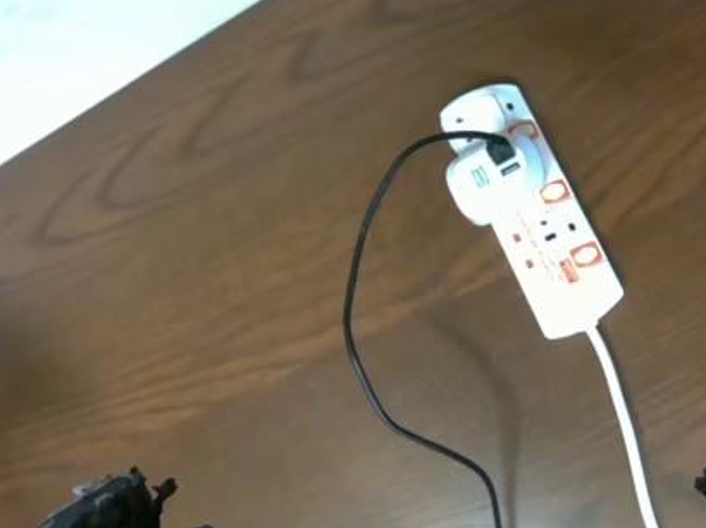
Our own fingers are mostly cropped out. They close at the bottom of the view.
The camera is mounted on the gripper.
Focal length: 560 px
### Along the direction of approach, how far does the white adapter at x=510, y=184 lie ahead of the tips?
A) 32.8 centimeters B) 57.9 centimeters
A

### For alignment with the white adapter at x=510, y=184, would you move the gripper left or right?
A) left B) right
B

